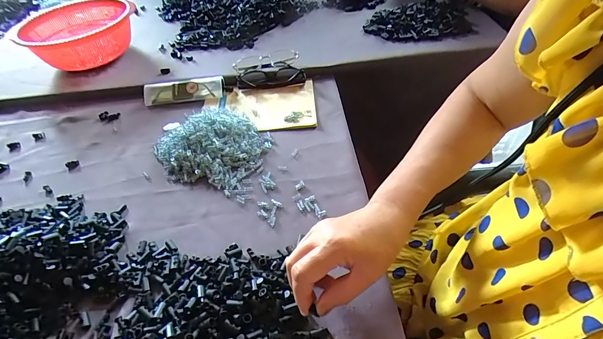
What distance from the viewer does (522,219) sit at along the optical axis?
273 millimetres

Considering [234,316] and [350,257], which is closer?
[350,257]

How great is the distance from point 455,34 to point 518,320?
0.610m

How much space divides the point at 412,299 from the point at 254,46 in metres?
0.613

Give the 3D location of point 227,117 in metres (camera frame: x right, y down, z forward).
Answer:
(-0.127, -0.089, 0.566)

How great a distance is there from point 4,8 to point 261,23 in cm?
81.7

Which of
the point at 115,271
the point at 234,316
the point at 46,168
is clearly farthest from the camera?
the point at 46,168

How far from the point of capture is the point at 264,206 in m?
0.459

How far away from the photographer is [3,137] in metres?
0.631

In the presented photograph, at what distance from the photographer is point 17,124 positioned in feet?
2.146

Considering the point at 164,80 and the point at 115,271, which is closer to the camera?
the point at 115,271

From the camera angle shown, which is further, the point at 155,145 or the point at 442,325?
the point at 155,145

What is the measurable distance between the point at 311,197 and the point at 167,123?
32.1 cm

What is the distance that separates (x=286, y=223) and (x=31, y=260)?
0.297 metres

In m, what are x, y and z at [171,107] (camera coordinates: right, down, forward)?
(-0.254, -0.122, 0.647)

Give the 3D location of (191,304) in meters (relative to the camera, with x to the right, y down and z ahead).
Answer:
(-0.116, 0.141, 0.348)

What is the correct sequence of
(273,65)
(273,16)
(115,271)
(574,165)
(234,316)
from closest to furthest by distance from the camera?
1. (574,165)
2. (234,316)
3. (115,271)
4. (273,65)
5. (273,16)

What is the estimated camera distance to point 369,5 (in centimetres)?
84.9

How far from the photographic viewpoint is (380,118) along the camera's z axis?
80.4 centimetres

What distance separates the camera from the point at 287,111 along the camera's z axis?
59.9cm

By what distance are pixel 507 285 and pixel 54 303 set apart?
47.1 cm

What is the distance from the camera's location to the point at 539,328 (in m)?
0.269

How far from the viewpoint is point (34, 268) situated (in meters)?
0.378
